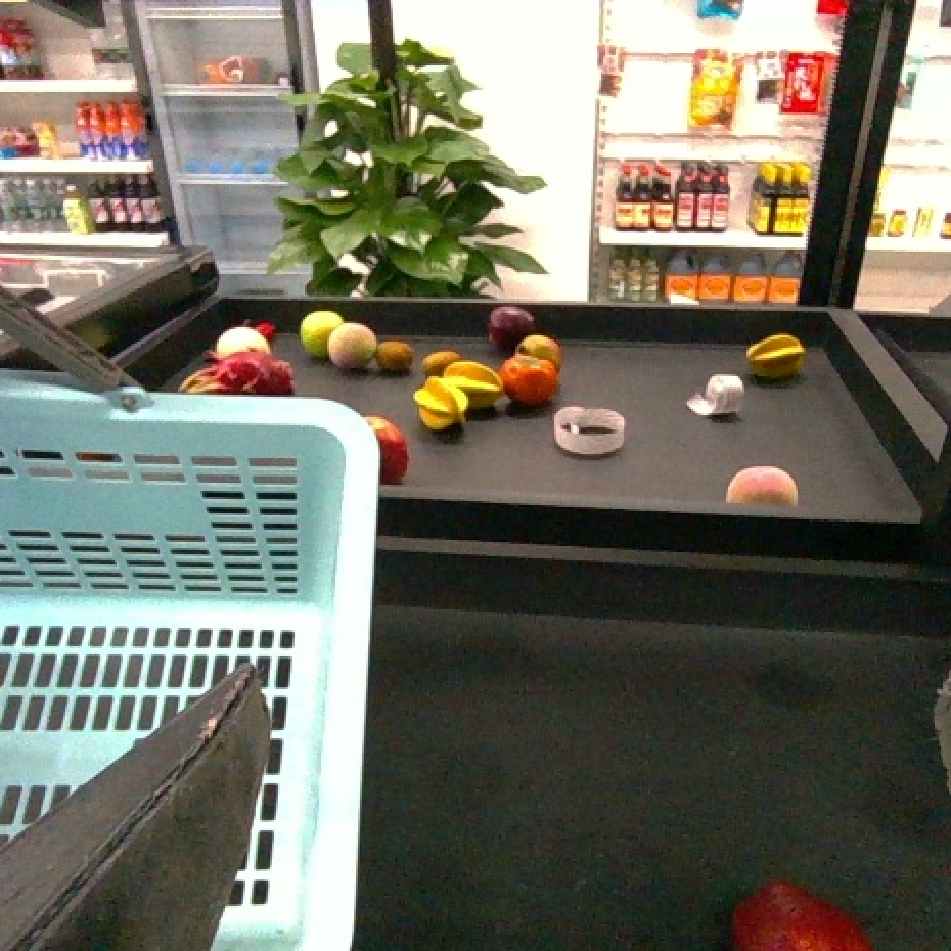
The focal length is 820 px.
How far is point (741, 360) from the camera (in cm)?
140.8
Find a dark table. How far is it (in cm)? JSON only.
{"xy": [677, 821], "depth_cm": 60.3}
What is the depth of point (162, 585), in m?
0.520
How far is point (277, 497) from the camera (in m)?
0.455
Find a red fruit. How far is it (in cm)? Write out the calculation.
Location: (802, 935)
Opposite edges: (733, 931), (864, 931)
Span in the image = 864 - 733 = 131 px
True span ≈ 7.6 cm
Depth = focal length · true span / span in the image = 820 · 7.6 / 131 = 47.6 cm
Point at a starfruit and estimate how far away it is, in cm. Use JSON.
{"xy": [442, 405], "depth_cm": 115.8}
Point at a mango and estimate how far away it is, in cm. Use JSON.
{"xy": [477, 379], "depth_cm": 122.7}
